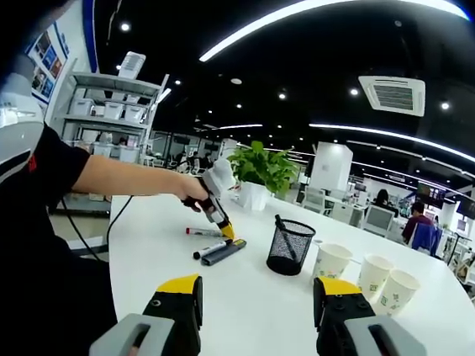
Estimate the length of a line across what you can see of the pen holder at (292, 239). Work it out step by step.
Actual span ≈ 7.3 cm
Edge pixels: (272, 242), (306, 253)
Span in the image = sqrt((306 - 272)^2 + (253 - 242)^2) = 36 px
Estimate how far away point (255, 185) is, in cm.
82.9
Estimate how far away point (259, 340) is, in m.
0.167
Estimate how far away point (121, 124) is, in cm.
173.8
